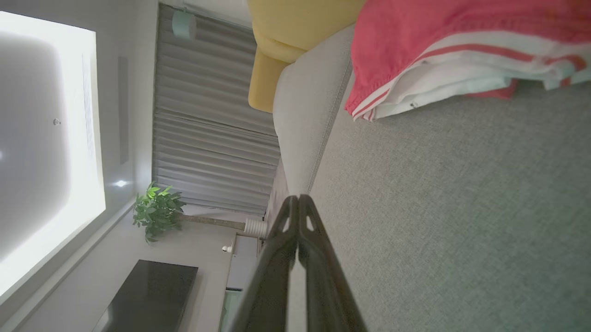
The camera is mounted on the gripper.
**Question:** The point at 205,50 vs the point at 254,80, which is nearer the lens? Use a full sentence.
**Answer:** Of the point at 205,50 and the point at 254,80, the lower depth value goes to the point at 254,80.

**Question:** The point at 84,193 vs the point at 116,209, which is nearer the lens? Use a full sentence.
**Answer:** Of the point at 84,193 and the point at 116,209, the lower depth value goes to the point at 84,193.

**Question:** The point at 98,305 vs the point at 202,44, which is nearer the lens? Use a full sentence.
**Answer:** Of the point at 98,305 and the point at 202,44, the lower depth value goes to the point at 98,305.

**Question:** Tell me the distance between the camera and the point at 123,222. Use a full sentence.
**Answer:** The image puts the point at 123,222 at a depth of 3.35 m.

